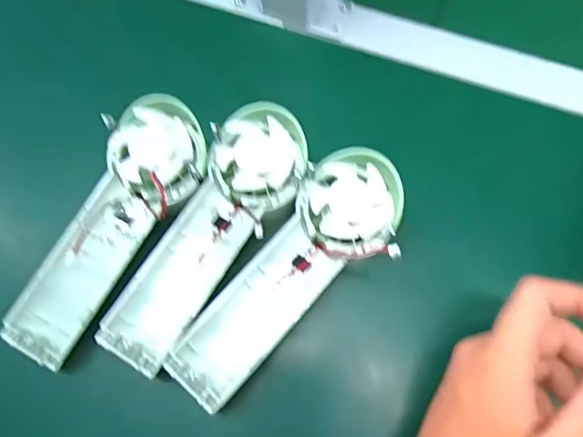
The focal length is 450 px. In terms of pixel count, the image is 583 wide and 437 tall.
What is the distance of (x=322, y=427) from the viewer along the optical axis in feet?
0.99

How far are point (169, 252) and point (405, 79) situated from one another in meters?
0.22

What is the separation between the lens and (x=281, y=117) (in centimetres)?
28.9

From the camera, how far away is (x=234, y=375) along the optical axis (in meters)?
0.26

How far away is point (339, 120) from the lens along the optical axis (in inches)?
13.39

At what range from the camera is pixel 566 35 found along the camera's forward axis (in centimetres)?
38.9

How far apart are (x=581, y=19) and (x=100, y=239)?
43.0cm

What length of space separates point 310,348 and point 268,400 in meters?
0.04

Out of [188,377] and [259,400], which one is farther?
[259,400]

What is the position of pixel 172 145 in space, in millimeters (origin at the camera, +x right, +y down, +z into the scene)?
(-74, -45, 283)

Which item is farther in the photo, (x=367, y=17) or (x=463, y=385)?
(x=367, y=17)

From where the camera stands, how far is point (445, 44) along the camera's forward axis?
37.3 centimetres

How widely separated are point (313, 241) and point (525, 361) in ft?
0.45

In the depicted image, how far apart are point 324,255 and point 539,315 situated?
12.4 centimetres

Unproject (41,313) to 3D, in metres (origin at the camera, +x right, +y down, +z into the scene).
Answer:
(-0.154, 0.059, 0.285)

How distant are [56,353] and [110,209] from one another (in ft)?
0.30

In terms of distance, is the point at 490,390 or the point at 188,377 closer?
the point at 490,390

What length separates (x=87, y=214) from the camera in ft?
0.95

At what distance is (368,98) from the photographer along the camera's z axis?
344 mm

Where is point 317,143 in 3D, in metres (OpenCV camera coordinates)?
(0.019, -0.055, 0.333)

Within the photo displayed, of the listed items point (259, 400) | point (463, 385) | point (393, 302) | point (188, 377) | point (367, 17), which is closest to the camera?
point (463, 385)

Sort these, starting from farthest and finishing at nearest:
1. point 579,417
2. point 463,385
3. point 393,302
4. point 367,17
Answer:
point 367,17 > point 393,302 > point 463,385 > point 579,417

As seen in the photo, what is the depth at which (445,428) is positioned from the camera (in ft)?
0.75
